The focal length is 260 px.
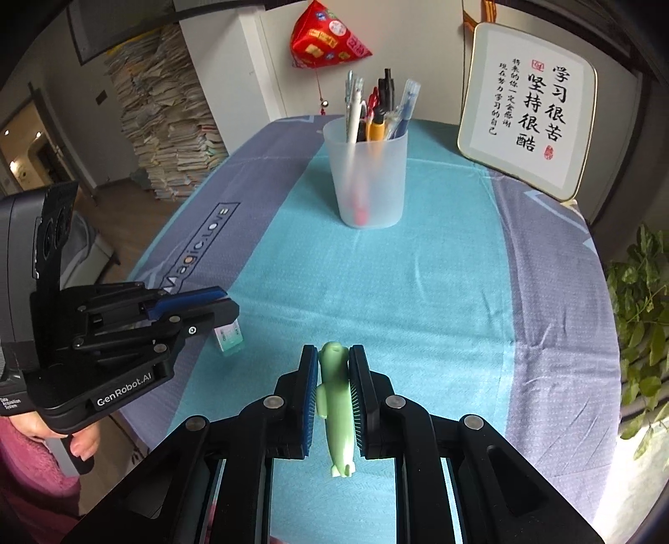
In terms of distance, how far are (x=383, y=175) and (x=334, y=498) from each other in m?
0.244

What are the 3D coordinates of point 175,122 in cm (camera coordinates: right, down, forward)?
(-72.0, -74.8, 84.3)

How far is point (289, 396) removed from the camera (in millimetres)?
86

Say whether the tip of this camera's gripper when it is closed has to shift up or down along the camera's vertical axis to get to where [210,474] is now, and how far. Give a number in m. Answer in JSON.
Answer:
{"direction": "down", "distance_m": 0.020}

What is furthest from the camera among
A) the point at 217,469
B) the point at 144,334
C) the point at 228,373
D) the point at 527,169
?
the point at 527,169

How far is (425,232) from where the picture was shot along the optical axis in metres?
0.238

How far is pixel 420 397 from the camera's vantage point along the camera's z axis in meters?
0.159

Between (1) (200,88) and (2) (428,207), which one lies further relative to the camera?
(1) (200,88)

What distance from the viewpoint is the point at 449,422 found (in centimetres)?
7.1

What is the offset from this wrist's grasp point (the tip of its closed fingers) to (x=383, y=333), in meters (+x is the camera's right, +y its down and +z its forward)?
(0.037, -0.001, 0.059)

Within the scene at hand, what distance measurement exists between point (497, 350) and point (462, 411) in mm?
55

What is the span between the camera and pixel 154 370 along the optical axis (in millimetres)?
99

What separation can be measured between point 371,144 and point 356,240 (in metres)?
0.096

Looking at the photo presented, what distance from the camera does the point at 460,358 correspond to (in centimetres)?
16.6

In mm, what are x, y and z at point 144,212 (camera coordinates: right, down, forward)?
(-1326, -519, 1412)

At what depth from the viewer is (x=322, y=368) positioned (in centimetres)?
11.9

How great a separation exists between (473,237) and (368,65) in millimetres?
569

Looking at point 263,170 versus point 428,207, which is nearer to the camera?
point 428,207

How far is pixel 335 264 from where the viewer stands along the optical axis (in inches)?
9.13

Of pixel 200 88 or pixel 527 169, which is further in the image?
pixel 200 88

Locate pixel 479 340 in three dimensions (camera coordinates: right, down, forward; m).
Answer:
(0.112, 0.041, 0.171)

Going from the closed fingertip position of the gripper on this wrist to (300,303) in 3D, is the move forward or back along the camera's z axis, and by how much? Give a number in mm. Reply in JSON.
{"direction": "forward", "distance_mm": 84}

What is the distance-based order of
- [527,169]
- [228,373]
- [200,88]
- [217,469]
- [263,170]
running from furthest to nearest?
[200,88]
[263,170]
[527,169]
[228,373]
[217,469]

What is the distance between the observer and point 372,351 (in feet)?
0.596

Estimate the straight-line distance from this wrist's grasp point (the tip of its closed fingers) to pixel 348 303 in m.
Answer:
0.083

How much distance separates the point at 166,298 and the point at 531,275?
0.998 feet

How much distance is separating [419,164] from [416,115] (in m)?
0.398
